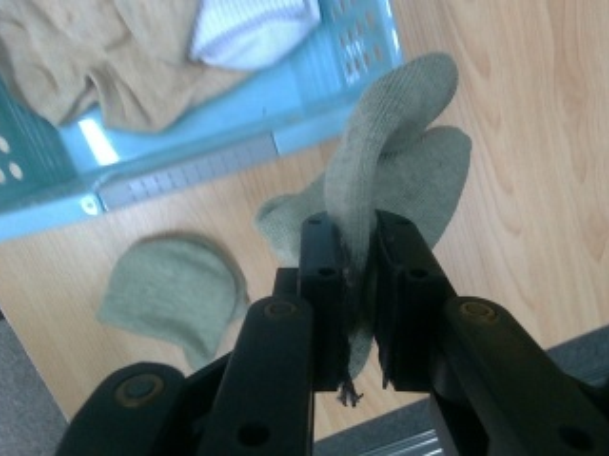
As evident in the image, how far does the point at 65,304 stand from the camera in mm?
270

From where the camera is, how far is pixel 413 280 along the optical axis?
0.246 feet

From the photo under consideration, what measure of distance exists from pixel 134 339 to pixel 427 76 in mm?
256

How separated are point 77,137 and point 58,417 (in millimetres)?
933

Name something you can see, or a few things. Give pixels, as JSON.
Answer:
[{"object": "grey-green sock", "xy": [387, 143]}]

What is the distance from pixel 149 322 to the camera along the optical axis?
0.866ft

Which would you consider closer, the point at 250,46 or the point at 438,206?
the point at 438,206

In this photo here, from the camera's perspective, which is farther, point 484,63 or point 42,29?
point 484,63

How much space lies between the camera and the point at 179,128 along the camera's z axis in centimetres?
25.0

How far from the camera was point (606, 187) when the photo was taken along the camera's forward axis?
1.015ft

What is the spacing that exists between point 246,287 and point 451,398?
224 mm

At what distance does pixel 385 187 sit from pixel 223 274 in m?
0.16

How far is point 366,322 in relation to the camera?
96mm

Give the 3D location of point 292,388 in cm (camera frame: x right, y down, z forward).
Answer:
(-0.2, 2.1, 5.5)

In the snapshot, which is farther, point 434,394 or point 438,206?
point 438,206

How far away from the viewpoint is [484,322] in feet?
0.22

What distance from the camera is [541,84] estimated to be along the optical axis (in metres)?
0.28

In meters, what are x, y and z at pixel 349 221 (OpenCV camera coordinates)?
(0.011, -0.002, 0.097)
